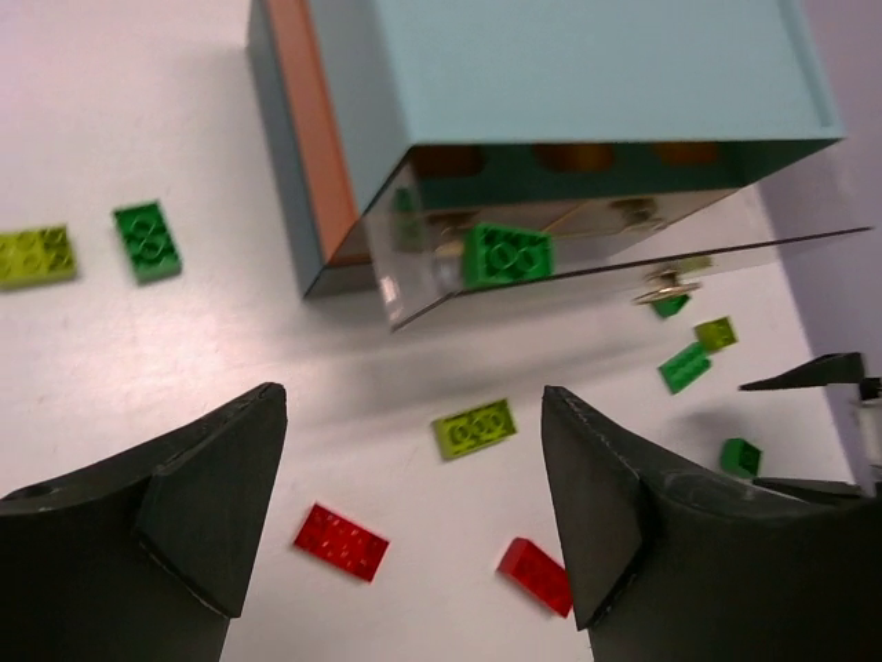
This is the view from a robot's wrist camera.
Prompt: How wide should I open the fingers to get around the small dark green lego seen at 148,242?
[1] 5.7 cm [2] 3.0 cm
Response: 2

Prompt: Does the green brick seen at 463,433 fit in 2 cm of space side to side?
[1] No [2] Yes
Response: 1

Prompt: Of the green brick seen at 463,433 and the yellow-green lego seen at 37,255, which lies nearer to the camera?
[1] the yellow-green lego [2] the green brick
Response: 1

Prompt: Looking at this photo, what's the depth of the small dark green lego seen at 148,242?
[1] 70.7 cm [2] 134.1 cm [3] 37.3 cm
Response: 3

